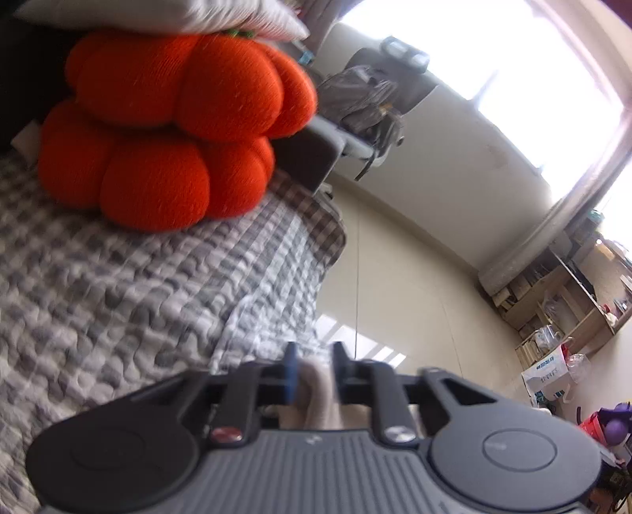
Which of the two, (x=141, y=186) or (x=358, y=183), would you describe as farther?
(x=358, y=183)

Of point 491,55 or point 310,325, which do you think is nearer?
point 310,325

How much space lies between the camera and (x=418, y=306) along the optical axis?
4.706 ft

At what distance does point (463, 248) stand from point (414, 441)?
2.49 m

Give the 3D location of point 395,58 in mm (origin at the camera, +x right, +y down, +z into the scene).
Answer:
(458, -1221, 1261)

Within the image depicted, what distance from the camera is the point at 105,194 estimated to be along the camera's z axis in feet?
0.80

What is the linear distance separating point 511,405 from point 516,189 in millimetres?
2492

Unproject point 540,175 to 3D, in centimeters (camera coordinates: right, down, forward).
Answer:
(183.0, -83.1, 174.6)

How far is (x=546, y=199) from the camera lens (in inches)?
71.87

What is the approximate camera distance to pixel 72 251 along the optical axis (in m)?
0.22

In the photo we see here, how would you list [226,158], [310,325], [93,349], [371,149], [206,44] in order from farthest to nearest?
[371,149]
[310,325]
[226,158]
[206,44]
[93,349]

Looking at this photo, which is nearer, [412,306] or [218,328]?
[218,328]

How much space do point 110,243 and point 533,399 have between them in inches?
84.33

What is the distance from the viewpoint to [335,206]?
5.810 feet

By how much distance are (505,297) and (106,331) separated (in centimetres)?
250.6

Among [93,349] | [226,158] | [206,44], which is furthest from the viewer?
[226,158]

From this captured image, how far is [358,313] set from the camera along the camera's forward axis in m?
1.13

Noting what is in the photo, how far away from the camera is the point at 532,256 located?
186.0 cm

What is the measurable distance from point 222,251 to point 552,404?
216.1cm

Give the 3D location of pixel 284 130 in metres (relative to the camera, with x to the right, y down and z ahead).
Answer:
(-0.037, -0.197, 0.357)

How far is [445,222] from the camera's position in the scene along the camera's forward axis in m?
2.12

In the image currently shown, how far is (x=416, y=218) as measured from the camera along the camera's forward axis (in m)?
2.15

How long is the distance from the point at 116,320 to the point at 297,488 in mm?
234
